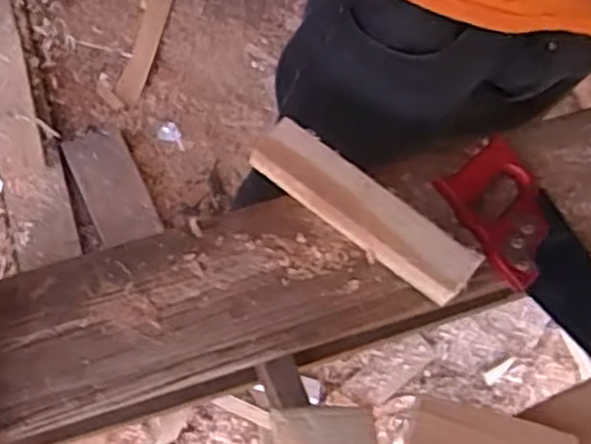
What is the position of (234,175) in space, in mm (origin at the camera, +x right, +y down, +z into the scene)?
(-128, -92, 1472)

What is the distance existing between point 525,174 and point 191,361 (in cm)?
39.0

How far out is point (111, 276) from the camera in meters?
0.683

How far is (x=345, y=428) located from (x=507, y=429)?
0.451ft

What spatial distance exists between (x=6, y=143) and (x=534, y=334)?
1.054m

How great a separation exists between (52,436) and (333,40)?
49.7 centimetres

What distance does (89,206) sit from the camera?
1342mm

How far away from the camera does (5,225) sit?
1289mm

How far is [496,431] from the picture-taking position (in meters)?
0.659

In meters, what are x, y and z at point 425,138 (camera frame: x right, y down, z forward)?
(0.154, -0.102, 0.960)

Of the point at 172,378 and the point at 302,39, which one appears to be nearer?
the point at 172,378

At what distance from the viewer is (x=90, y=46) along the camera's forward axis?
1.492 metres

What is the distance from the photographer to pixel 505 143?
2.650 ft

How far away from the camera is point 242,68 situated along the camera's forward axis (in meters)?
1.530

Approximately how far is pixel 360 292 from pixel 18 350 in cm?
33.9

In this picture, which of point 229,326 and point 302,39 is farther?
point 302,39

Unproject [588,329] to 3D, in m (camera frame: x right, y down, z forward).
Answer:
(0.278, 0.108, 0.770)

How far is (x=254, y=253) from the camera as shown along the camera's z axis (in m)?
0.722

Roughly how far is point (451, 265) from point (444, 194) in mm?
90

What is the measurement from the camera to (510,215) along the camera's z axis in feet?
2.550
